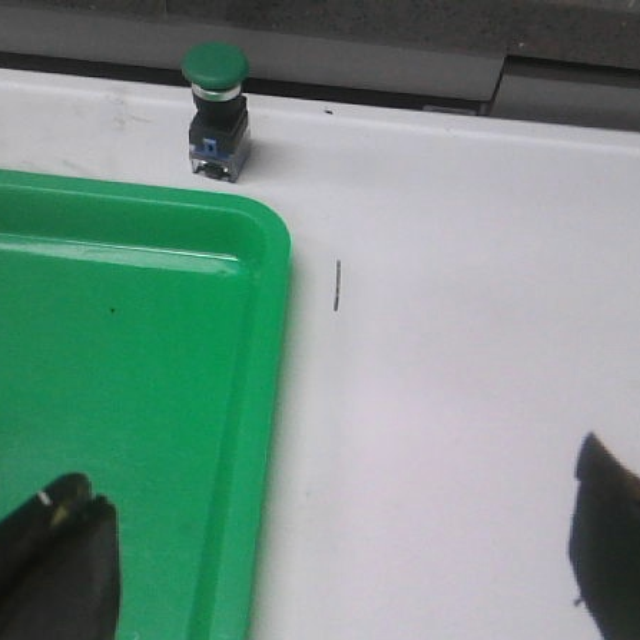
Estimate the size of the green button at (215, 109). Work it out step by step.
Real size ≈ 7.8 cm
Edges: (215, 43), (215, 173)
Size in the image = 173 - 43 = 130 px
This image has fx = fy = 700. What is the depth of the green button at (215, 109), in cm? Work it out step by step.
Depth = focal length × real size / size in the image = 700 × 7.8 / 130 = 42.0 cm
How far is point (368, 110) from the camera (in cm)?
51.1
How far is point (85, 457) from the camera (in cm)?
33.8
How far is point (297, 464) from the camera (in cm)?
34.6
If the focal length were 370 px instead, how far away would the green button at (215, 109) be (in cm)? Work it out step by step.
Depth = focal length × real size / size in the image = 370 × 7.8 / 130 = 22.2 cm
